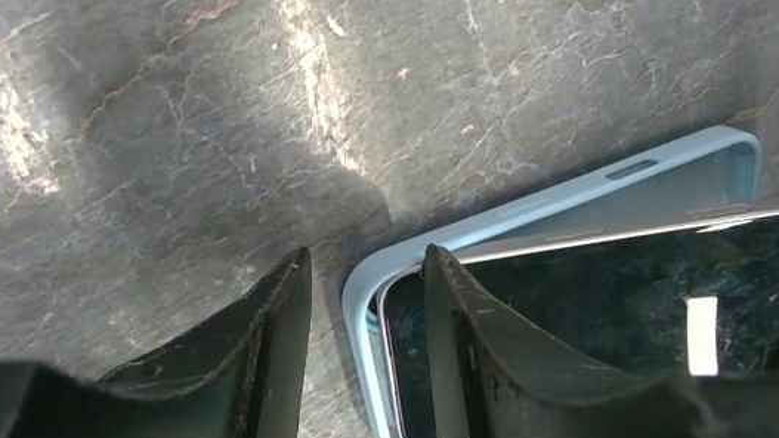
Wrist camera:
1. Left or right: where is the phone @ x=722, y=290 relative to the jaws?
Right
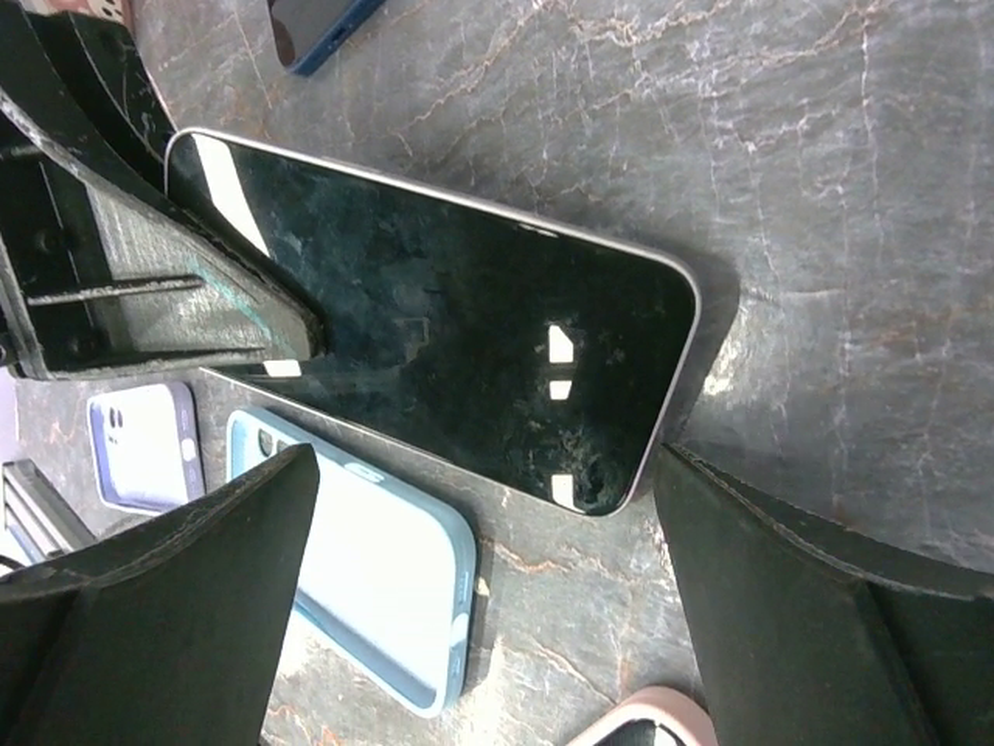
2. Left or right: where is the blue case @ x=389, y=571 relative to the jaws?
Left
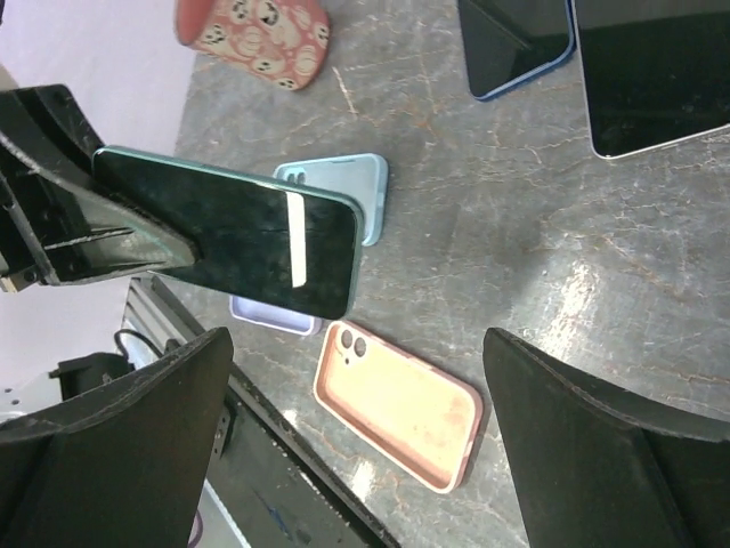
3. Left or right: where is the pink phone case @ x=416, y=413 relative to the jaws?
Right
